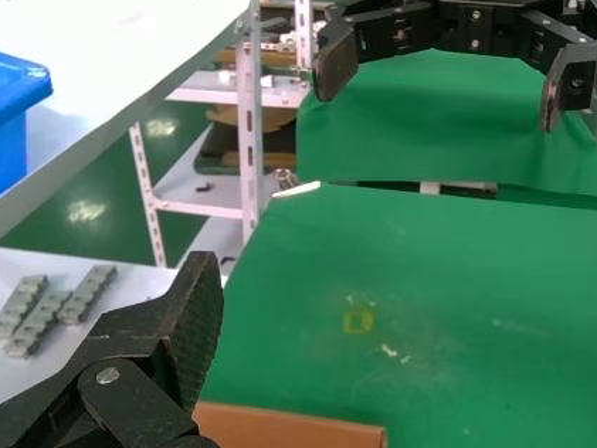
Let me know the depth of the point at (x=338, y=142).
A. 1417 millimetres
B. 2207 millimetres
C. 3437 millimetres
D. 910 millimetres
A
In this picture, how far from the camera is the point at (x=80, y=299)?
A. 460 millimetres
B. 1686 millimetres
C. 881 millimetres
C
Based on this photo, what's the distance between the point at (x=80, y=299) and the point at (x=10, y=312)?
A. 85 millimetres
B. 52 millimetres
A
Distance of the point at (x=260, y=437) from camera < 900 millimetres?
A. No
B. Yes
B
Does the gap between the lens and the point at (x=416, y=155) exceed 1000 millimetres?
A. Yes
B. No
A
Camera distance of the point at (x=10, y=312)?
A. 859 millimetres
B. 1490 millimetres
A
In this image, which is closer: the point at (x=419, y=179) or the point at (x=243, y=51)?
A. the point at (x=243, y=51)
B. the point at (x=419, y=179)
A
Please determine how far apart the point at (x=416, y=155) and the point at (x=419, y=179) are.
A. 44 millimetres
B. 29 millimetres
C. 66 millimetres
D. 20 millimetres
C
